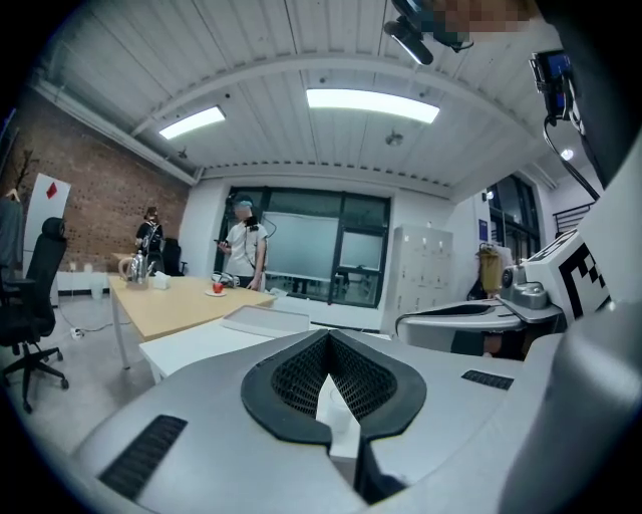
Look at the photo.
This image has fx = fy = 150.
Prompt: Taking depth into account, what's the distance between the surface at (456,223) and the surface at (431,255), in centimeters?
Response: 126.7 cm.

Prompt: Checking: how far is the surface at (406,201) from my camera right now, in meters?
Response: 2.481 m.

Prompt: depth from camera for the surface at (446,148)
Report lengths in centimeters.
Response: 149.3 cm.

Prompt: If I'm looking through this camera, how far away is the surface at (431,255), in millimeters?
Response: 1947 mm.

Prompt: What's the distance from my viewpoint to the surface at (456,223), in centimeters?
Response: 237.9 cm.

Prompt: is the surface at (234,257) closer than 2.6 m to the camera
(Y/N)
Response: Y.

